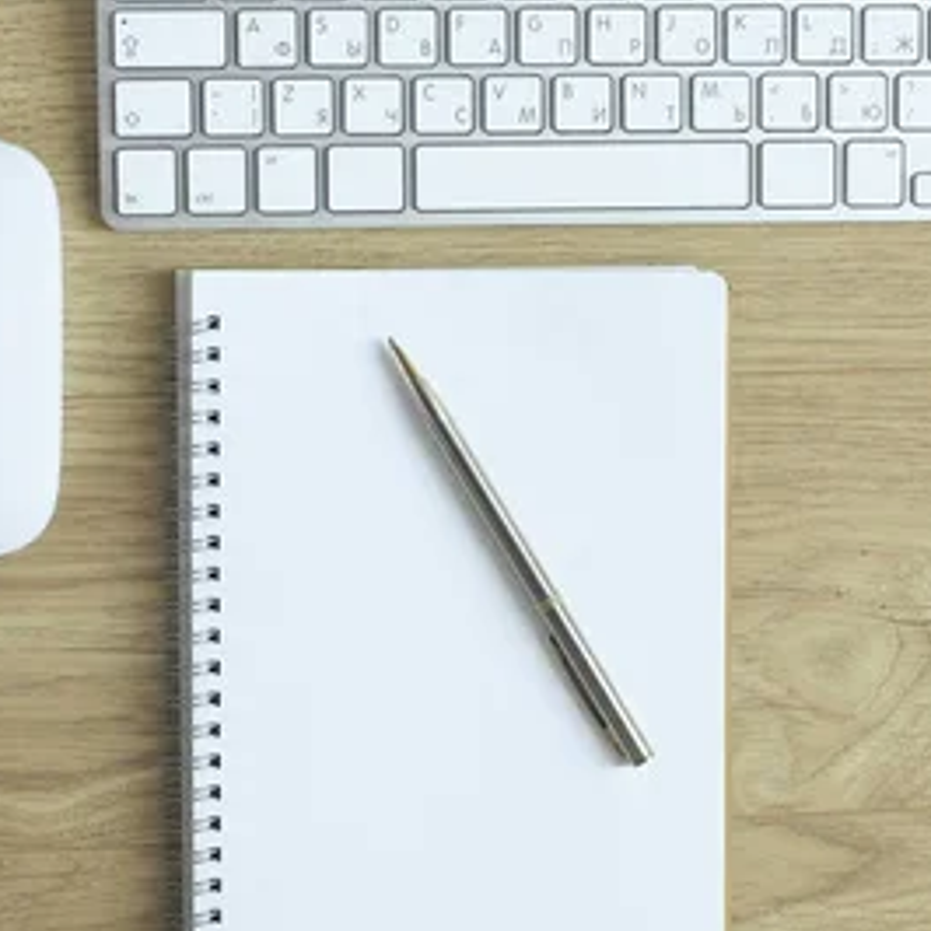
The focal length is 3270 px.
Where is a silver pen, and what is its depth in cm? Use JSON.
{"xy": [530, 575], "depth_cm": 90.1}
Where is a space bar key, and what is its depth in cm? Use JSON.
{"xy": [582, 176], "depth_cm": 90.1}
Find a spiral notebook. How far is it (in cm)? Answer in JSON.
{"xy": [439, 663], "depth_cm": 90.5}
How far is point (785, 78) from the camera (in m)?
0.904
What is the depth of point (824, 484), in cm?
91.7
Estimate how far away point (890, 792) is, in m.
0.923
